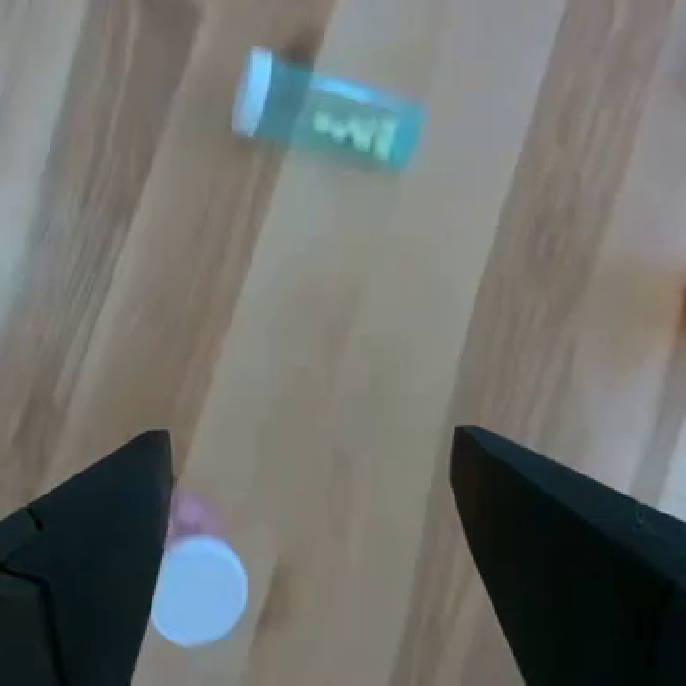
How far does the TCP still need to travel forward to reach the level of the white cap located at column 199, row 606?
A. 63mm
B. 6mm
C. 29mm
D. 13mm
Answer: C
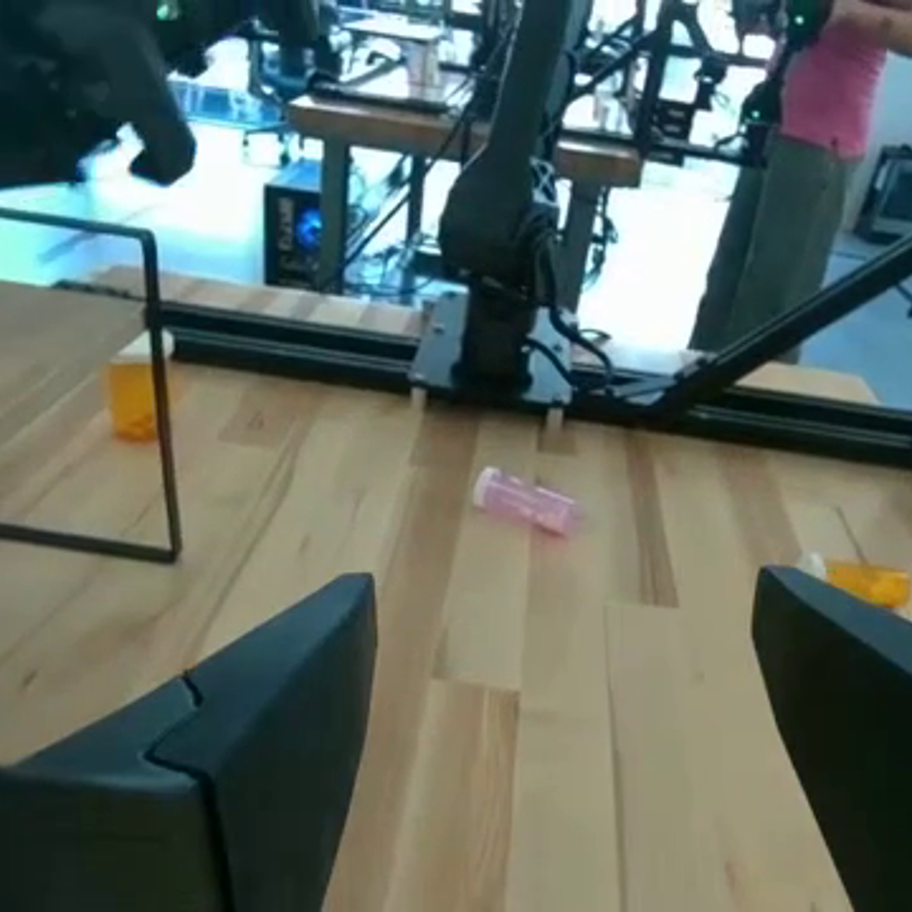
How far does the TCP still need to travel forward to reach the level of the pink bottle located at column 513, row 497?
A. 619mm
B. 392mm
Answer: B
